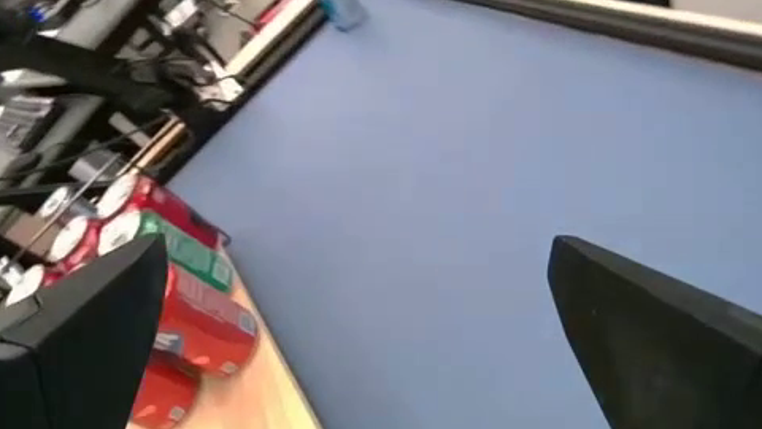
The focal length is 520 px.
[request] How far does the hand have to reach forward to get level with the red can seen at [207, 334]?
[reply] 251mm.
[request] how much to move the arm left or right and up or down so it lines up with the red can seen at [207, 334]
[reply] Left 103mm, down 218mm.
